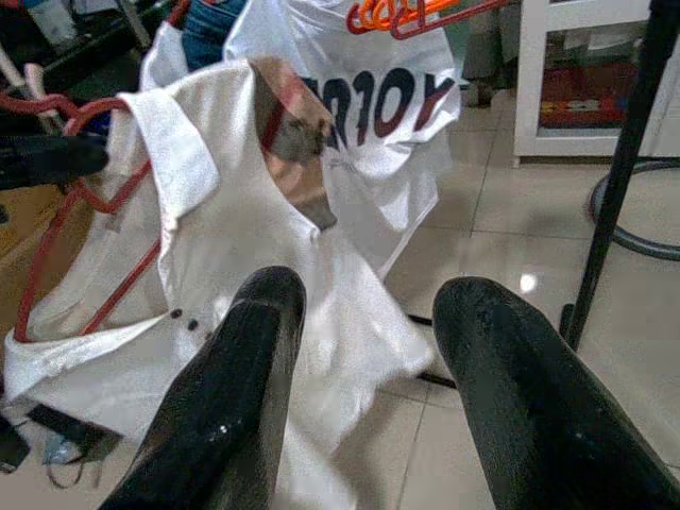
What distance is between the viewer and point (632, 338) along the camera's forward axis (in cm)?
85.5

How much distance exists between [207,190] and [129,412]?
198 mm

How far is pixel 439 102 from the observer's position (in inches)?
24.56

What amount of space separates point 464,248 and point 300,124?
778mm

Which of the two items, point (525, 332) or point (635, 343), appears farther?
point (635, 343)

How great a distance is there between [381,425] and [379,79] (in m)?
0.658

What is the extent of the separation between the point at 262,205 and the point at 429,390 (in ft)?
2.108

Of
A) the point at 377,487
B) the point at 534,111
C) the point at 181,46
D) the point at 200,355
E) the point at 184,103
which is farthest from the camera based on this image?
the point at 534,111

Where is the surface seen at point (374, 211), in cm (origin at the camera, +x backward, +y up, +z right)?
(-67.0, 6.0, 5.4)

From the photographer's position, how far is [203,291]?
37.7cm

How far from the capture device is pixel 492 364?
0.240ft

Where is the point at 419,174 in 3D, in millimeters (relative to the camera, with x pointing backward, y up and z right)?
(-687, 122, 127)

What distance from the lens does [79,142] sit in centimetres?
28.5

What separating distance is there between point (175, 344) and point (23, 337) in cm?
11.0

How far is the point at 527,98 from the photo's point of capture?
109.7cm

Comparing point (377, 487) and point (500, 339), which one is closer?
point (500, 339)

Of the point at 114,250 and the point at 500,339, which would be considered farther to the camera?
the point at 114,250

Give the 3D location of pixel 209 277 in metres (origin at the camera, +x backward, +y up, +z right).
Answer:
(-0.379, -0.024, -0.114)

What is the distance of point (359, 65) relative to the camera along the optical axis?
52.7 centimetres

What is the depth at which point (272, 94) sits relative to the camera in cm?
39.0

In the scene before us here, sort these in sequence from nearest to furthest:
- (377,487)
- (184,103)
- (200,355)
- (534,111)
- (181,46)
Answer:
(200,355) < (184,103) < (181,46) < (377,487) < (534,111)

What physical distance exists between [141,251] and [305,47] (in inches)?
11.42

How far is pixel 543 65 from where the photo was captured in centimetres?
104.5
